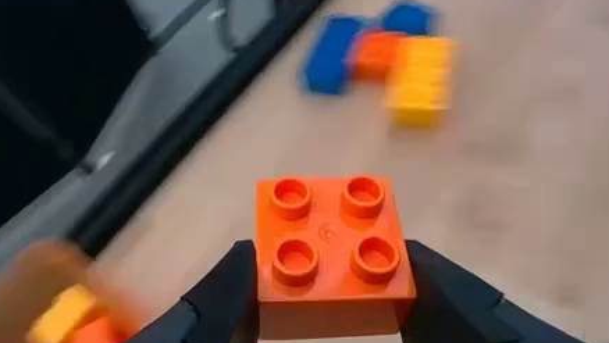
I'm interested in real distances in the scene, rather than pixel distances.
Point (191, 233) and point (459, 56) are 22.9 cm apart.
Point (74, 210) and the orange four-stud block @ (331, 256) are 142.0 cm apart.
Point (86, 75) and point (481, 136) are 132.7 cm apart.
